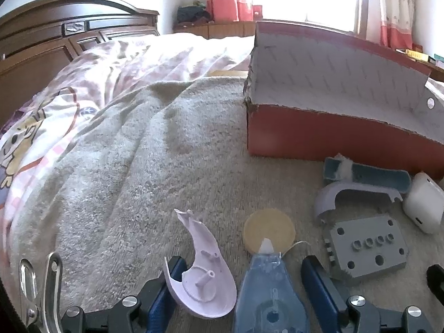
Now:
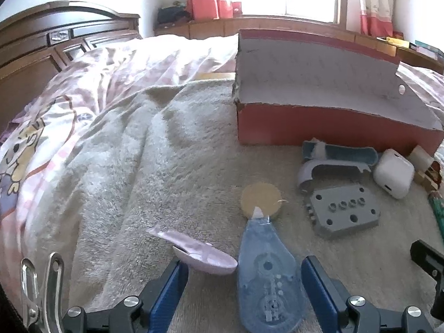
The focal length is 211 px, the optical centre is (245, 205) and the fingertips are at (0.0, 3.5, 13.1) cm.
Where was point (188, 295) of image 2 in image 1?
out of view
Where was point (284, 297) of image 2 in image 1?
out of view
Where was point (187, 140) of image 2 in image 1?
[187, 145]
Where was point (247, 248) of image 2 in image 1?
[249, 291]
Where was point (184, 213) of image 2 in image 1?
[172, 238]
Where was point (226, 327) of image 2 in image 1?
out of view
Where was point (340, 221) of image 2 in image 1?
[364, 264]
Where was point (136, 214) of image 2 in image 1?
[115, 235]
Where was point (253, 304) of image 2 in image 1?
out of view
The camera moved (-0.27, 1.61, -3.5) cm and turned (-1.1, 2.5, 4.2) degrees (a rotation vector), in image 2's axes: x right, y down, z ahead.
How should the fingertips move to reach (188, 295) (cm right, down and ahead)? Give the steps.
Same point in image 1: out of view, so can't triangulate
Depth ≈ 12.6 cm
Right of the camera ≈ -3.7 cm
Down from the camera ≈ 6.0 cm
From the fingertips = (right, down, depth) − fingertips = (-3.7, 6.0, 12.6) − (0.0, 3.5, 13.1) = (-3.7, 2.5, -0.5) cm
Between the fingers? no
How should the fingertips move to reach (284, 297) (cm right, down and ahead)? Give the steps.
Same point in image 1: out of view, so can't triangulate
Depth ≈ 11.4 cm
Right of the camera ≈ 2.3 cm
Down from the camera ≈ 5.5 cm
From the fingertips = (right, down, depth) − fingertips = (2.3, 5.5, 11.4) − (0.0, 3.5, 13.1) = (2.3, 2.0, -1.7) cm
Between the fingers? maybe
